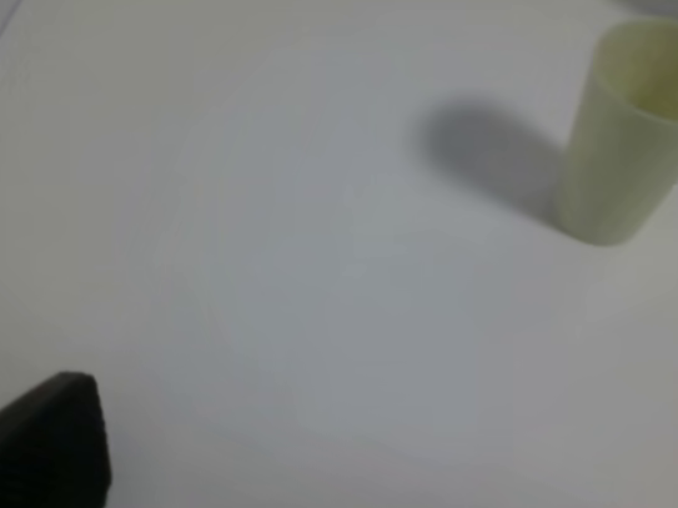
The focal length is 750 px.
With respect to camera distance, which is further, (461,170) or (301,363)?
(461,170)

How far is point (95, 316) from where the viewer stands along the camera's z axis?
0.347 meters

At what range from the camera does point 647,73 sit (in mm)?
340

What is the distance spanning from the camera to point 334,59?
469 millimetres

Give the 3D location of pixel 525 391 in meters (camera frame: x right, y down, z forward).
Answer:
(0.082, 0.061, 0.333)

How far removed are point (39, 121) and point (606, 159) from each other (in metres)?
0.297

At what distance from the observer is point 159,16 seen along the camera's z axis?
0.487 m

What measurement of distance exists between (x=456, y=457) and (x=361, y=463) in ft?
0.130

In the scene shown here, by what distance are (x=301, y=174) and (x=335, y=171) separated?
0.018m

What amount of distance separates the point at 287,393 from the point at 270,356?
0.066ft

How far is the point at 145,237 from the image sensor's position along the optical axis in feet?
1.234

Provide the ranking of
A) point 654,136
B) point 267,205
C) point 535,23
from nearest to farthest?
point 654,136, point 267,205, point 535,23

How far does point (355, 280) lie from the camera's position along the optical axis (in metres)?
0.366

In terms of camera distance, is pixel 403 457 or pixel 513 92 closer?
pixel 403 457

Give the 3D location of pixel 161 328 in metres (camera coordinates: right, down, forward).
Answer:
(-0.080, 0.034, 0.345)

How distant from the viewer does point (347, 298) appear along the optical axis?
35.9 cm

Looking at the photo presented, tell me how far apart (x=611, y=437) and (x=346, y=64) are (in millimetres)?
268

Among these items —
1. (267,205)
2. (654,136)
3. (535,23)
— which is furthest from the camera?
(535,23)

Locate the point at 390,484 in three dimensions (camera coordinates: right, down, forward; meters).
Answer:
(0.021, 0.093, 0.305)

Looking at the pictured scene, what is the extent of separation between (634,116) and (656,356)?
0.380ft

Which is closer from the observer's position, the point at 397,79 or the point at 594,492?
the point at 594,492

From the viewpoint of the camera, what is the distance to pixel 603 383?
338 millimetres

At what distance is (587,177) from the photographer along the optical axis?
1.148 ft
